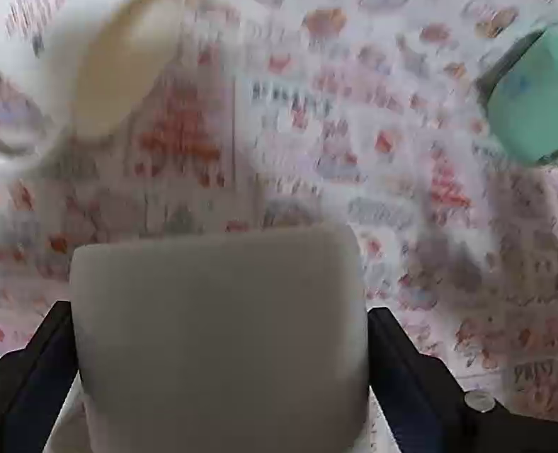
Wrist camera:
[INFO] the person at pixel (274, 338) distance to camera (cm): Not in the image.
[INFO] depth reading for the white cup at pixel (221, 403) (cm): 8.8
